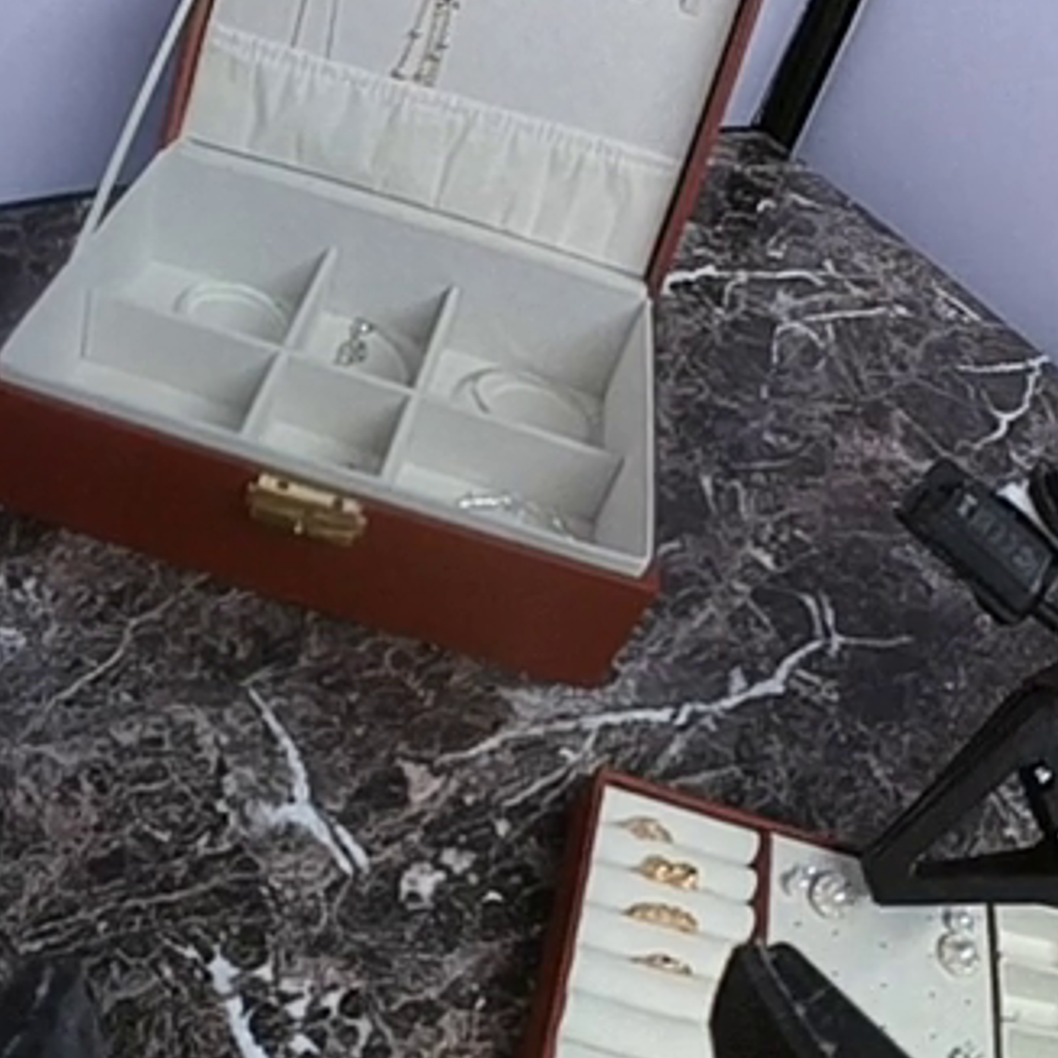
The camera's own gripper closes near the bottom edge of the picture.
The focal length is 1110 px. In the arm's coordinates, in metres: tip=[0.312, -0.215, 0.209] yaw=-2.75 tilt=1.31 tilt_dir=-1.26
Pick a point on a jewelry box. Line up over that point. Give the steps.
Jewelry box: pixel (331, 370)
Where the gripper would land: below the picture
Error right in the picture ≈ 0.014 m
Error up in the picture ≈ 0.301 m
Picture right, in the arm's axes = (cos(yaw), sin(yaw)) = (cos(-2.75), sin(-2.75)) = (-0.924, -0.382)
Picture up, in the arm's axes = (-sin(yaw), cos(yaw)) = (0.382, -0.924)
Move = error right × picture right + error up × picture up = 0.014 × (-0.924, -0.382) + 0.301 × (0.382, -0.924) = (0.102, -0.283) m
New position = tip + move = (0.312, -0.215) + (0.102, -0.283) = (0.414, -0.498) m
Distance to move = √(0.102² + (-0.283)²) = 0.301 m
Lined up already (within 0.02 m)? 0.301 ≥ 0.02, so no
